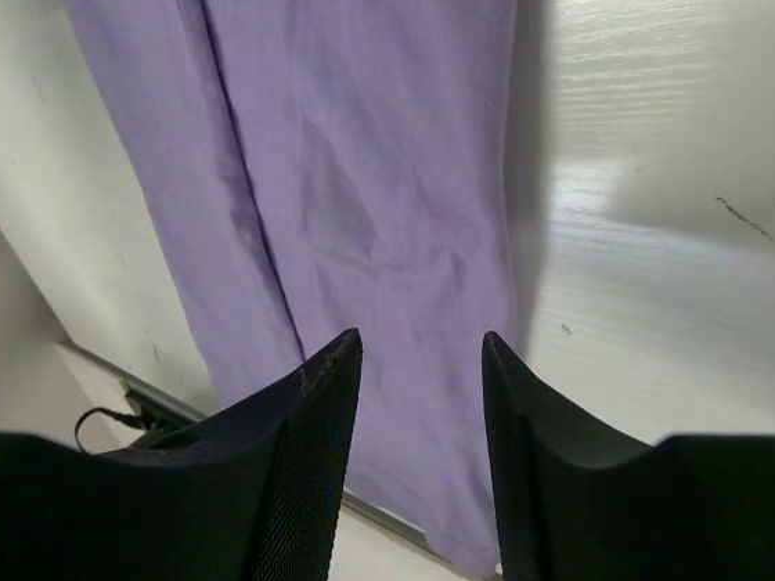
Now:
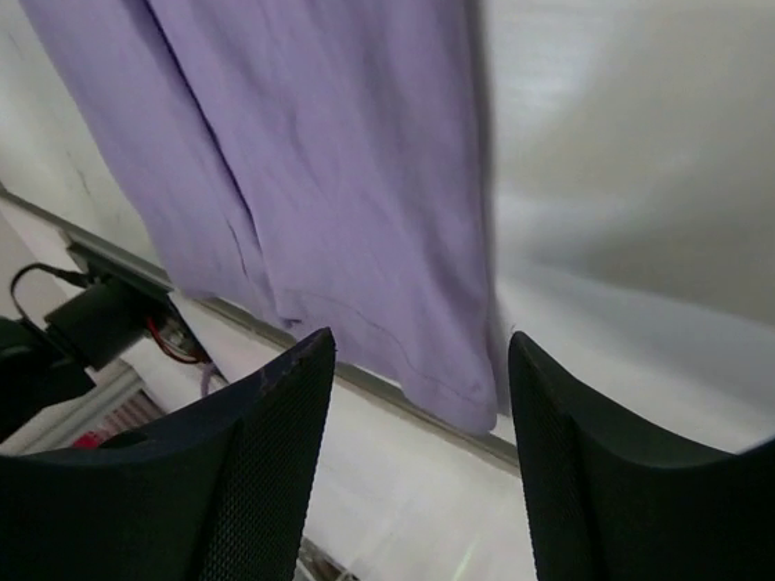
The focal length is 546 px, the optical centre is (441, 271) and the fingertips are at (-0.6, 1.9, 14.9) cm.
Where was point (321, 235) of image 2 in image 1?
[370, 423]
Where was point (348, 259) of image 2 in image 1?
[390, 440]
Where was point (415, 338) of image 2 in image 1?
[440, 505]
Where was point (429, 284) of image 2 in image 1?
[458, 470]
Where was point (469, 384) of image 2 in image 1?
[480, 546]
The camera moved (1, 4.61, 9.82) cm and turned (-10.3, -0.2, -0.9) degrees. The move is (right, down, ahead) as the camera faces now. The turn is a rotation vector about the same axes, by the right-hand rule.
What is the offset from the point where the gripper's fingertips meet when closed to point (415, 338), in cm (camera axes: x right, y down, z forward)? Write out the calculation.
Same point in image 1: (440, 505)
Lens distortion: small
Without the rotation = (440, 505) rotated by (10.3, 0.2, 0.9) degrees = (439, 396)
Parallax in y = 396 - 338 = 58 px
Pixels from centre = 396 - 271 = 125 px
Depth = (focal length * move down - pixels from centre * move ahead) / parallax = (546 * 4.61 - 125 * 9.82) / 58 = (2517.06 - 1227.5) / 58 = 1289.56 / 58 = 22.2 cm
Right of the camera = (x - centre x) * depth / focal length = (415 - 441) * 22.2 / 546 = -1.1 cm
Down from the camera = (y - centre y) * depth / focal length = (338 - 271) * 22.2 / 546 = 2.7 cm
Offset = (right, down, depth) - fingertips = (-1.1, 2.7, 22.2) - (-0.6, 1.9, 14.9) = (-0.5, 0.8, 7.3) cm
Would the fingertips close on that exact spot? no
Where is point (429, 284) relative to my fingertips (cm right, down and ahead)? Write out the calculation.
Same point in image 1: (458, 470)
Lens distortion: small
Without the rotation = (458, 470) rotated by (10.3, 0.2, 0.9) degrees = (457, 365)
Parallax in y = 365 - 284 = 81 px
Pixels from centre = 365 - 271 = 94 px
Depth = (focal length * move down - pixels from centre * move ahead) / parallax = (546 * 4.61 - 94 * 9.82) / 81 = (2517.06 - 923.08) / 81 = 1593.98 / 81 = 19.7 cm
Right of the camera = (x - centre x) * depth / focal length = (429 - 441) * 19.7 / 546 = -0.4 cm
Down from the camera = (y - centre y) * depth / focal length = (284 - 271) * 19.7 / 546 = 0.5 cm
Offset = (right, down, depth) - fingertips = (-0.4, 0.5, 19.7) - (-0.6, 1.9, 14.9) = (0.2, -1.4, 4.8) cm
Would the fingertips close on that exact spot? no
